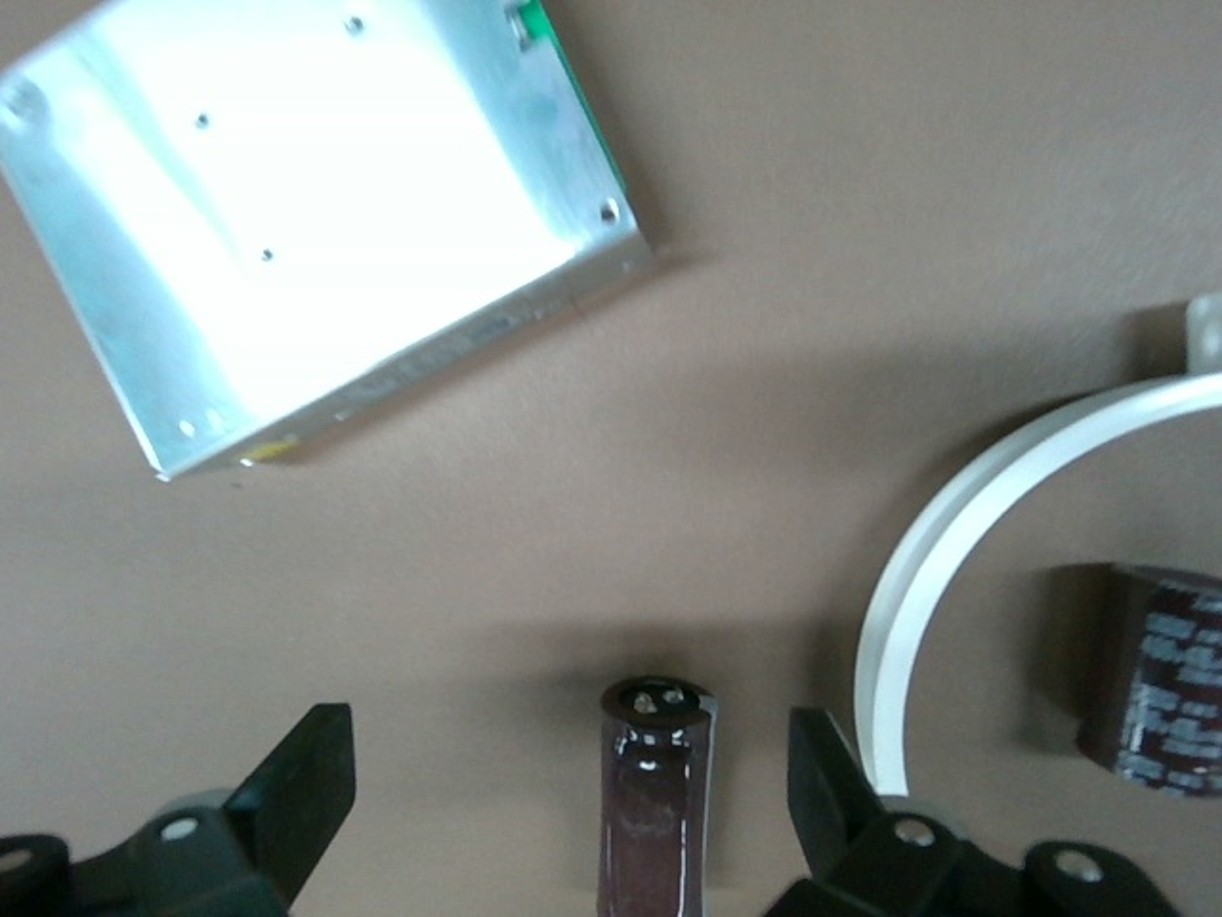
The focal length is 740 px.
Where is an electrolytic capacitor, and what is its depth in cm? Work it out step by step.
Pixel: (655, 717)
Edges: (602, 796), (707, 798)
Apparent size = √((707 - 602)² + (798 - 796)²) = 105 px
Real size ≈ 2.6 cm
Distance = focal length · real size / apparent size = 740 · 2.6 / 105 = 18.3 cm
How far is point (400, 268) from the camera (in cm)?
16.4
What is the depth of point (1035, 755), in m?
0.194
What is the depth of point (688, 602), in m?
0.203
